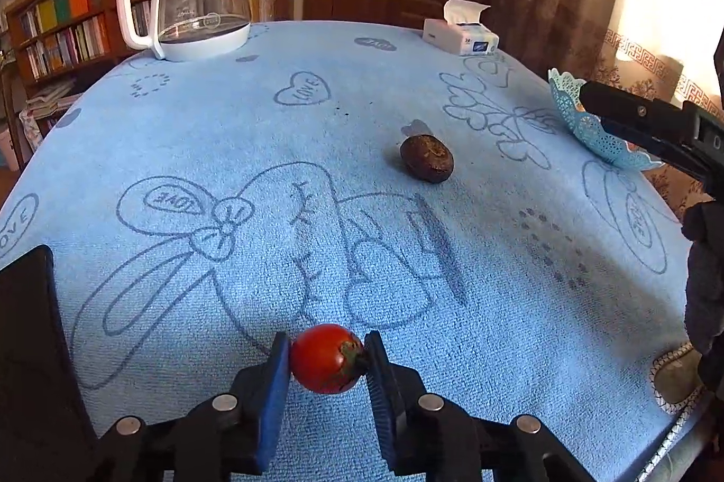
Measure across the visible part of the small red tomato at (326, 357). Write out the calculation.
Real span ≈ 2.7 cm
Opposite edges: (316, 325), (339, 393)
Span in pixels = √((339 - 316)² + (393 - 325)²) = 72 px
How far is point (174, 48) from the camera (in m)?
0.356
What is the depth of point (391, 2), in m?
1.074
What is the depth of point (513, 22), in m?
0.775
